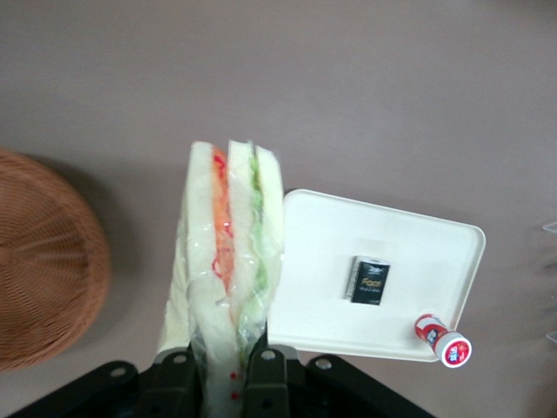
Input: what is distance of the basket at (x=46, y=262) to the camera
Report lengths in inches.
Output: 18.4 in
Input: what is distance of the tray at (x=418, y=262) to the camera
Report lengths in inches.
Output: 22.9 in
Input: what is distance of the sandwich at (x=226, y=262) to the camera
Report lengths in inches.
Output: 5.0 in
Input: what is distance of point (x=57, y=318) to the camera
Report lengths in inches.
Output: 18.5 in
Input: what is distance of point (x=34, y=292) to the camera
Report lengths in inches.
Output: 18.5 in
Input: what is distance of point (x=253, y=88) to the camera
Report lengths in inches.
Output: 19.1 in
